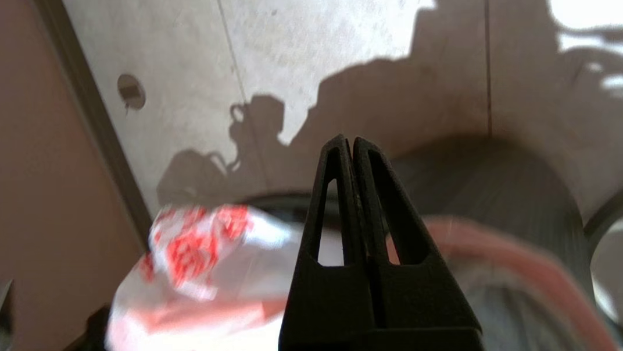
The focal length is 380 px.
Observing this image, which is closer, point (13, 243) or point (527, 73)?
point (527, 73)

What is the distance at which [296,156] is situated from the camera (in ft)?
1.671

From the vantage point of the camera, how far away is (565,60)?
317 millimetres

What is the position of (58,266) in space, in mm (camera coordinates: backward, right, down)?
(-612, -405, 146)

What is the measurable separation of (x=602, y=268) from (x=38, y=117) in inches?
30.04

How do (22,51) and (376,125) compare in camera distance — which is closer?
(376,125)

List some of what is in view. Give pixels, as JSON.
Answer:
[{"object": "bin", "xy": [489, 185]}]

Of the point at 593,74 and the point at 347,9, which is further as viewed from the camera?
the point at 347,9

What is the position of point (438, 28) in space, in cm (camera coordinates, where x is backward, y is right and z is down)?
(-35.0, 12.2, -14.1)

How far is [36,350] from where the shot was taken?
599mm

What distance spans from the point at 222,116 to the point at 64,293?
1.312ft

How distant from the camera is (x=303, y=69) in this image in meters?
0.438

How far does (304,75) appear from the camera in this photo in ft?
1.451

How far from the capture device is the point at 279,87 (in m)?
0.467

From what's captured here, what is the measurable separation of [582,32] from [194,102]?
46.9 centimetres

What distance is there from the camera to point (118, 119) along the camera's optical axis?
25.54 inches

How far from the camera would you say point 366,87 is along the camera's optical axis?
41.2cm
